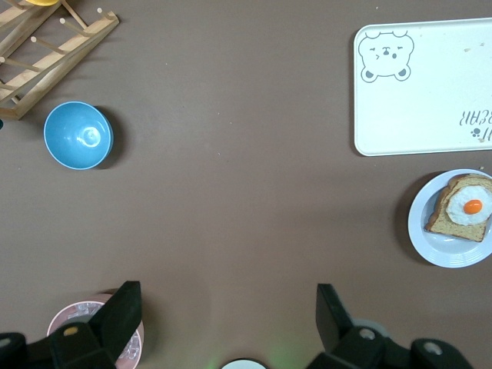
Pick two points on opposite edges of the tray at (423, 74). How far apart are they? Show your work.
True span ≈ 26.7 cm
Edges: (422, 22), (424, 152)
Apparent span = sqrt((424 - 422)^2 + (152 - 22)^2) = 130 px
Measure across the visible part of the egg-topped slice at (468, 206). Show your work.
True span ≈ 8.1 cm
Edges: (468, 186), (468, 224)
Apparent span = 224 - 186 = 38 px
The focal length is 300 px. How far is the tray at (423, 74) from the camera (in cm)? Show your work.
Distance = focal length * true span / apparent span = 300 * 26.7 / 130 = 61.6 cm
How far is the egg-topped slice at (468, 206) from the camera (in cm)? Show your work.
Distance = focal length * true span / apparent span = 300 * 8.1 / 38 = 63.9 cm
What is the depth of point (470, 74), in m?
0.623
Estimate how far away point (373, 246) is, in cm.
68.1
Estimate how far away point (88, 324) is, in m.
0.115
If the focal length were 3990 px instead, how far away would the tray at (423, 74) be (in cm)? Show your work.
Distance = focal length * true span / apparent span = 3990 * 26.7 / 130 = 819.5 cm
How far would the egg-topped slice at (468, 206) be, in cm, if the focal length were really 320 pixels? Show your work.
Distance = focal length * true span / apparent span = 320 * 8.1 / 38 = 68.2 cm
